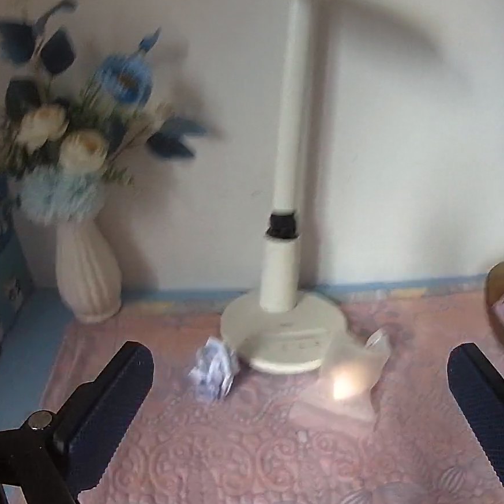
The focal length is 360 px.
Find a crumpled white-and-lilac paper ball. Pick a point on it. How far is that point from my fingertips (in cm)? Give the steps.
Where the fingertips would meet: at (296, 335), depth ≈ 13.1 cm
Crumpled white-and-lilac paper ball: at (214, 369), depth ≈ 32.6 cm
Forward = object depth - fingertip depth = 32.6 - 13.1 = 19.5 cm
Right of the fingertips ≈ -8.0 cm
Down from the fingertips ≈ 8.9 cm
Total distance = √(forward² + right² + down²) = √(19.5² + (-8.0)² + 8.9²) = 22.9 cm
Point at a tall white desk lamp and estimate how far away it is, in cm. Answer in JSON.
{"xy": [287, 204], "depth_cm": 40.8}
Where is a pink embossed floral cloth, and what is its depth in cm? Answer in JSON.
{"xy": [278, 486], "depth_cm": 25.8}
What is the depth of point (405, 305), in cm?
49.7
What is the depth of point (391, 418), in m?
0.327
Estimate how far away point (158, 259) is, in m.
0.482
